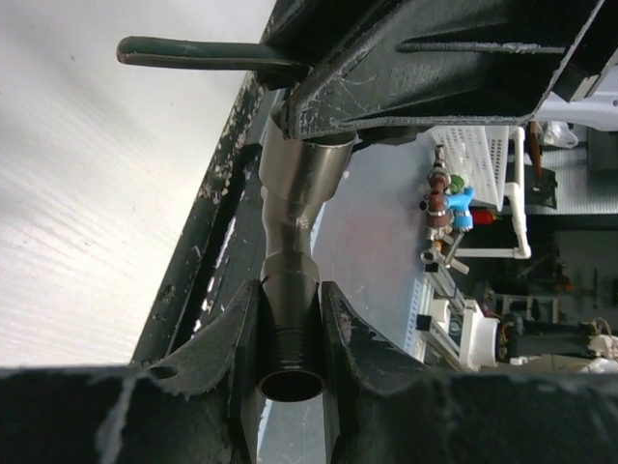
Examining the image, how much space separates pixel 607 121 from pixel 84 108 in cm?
42.6

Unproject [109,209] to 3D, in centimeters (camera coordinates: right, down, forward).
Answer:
(-12.7, -1.4, 26.2)

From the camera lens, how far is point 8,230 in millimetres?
213

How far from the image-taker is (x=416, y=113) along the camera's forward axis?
12.7cm

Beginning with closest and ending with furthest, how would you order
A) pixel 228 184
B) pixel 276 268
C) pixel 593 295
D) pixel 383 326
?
pixel 276 268, pixel 228 184, pixel 383 326, pixel 593 295

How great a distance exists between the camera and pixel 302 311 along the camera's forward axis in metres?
0.125

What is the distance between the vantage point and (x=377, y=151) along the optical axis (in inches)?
24.09

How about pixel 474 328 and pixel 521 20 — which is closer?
pixel 521 20

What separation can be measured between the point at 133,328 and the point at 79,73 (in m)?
0.164

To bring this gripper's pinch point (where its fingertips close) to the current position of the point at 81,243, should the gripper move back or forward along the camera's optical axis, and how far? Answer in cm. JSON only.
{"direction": "forward", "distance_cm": 9.8}

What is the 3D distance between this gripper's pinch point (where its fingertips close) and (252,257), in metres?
0.232

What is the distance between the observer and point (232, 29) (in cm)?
35.7

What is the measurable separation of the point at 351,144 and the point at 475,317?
933 millimetres

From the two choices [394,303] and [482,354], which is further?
[482,354]

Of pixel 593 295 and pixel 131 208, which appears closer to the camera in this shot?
pixel 131 208

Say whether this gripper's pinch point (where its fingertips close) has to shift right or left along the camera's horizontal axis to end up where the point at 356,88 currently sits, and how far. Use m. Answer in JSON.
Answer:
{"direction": "right", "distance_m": 0.019}

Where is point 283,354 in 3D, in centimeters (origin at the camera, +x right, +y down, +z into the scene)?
(-0.7, 3.3, 11.3)

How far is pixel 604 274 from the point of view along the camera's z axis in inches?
167.08

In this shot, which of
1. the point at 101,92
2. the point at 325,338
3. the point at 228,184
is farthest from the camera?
the point at 228,184

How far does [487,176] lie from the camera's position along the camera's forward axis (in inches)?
33.73

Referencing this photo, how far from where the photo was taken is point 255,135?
15.29 inches

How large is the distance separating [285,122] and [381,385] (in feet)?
0.274

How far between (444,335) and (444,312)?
0.047 metres

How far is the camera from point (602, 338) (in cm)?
83.2

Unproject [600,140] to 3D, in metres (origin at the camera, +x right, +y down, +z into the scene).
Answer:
(2.564, -0.804, 3.714)

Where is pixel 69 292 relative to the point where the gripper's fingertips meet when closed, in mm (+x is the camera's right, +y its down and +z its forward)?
(-135, 16, 91)

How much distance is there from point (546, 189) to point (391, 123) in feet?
14.081
